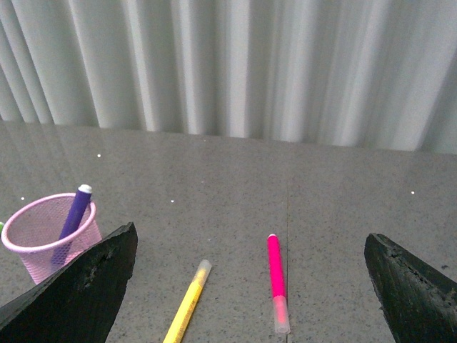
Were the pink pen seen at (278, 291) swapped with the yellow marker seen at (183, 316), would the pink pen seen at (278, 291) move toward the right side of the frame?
No.

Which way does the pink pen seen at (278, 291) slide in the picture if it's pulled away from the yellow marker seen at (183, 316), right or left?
Right.

